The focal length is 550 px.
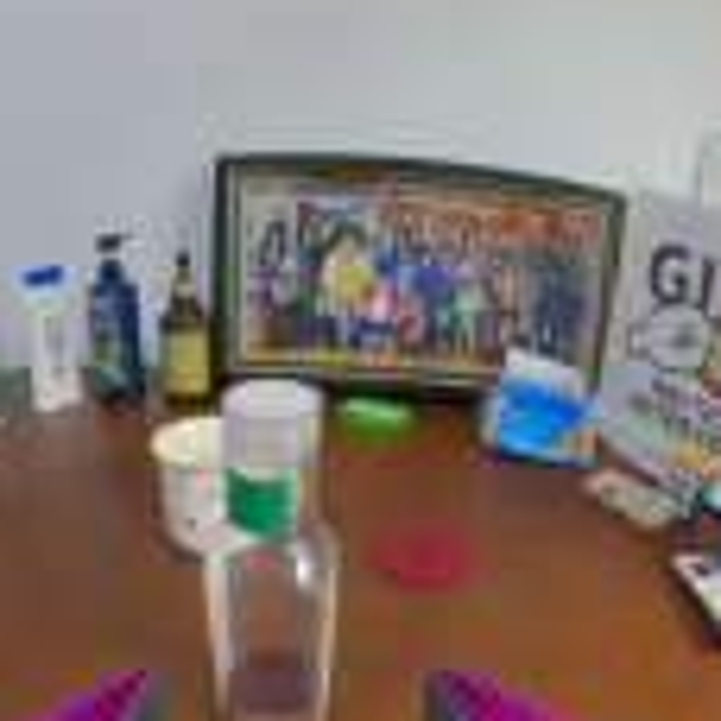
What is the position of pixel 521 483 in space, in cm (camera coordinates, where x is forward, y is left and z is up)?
(59.4, -18.4, -13.2)

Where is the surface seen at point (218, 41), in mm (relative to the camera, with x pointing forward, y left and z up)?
(722, 196, 503)

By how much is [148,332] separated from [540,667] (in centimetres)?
74.4

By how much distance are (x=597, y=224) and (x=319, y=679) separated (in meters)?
0.76

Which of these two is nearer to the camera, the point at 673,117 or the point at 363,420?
the point at 363,420

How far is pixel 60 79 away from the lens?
71.4cm

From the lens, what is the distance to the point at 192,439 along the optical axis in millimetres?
456

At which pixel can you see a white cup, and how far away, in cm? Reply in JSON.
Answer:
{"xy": [199, 477], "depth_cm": 39.5}

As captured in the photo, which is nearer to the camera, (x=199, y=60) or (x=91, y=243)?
(x=199, y=60)

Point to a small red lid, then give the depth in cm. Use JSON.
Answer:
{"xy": [420, 559], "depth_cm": 44.4}

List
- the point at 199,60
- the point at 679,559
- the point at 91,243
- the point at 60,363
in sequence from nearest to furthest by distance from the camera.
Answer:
1. the point at 679,559
2. the point at 60,363
3. the point at 199,60
4. the point at 91,243

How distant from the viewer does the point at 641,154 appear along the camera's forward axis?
794 mm

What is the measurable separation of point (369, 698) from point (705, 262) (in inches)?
23.61

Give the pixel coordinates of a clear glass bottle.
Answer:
[275, 603]

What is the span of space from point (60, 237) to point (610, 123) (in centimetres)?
90.7

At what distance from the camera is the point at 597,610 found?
397mm

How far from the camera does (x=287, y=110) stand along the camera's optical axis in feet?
2.50

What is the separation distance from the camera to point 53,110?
0.73 metres

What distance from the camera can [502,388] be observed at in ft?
2.13

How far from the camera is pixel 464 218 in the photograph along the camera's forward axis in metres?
0.78
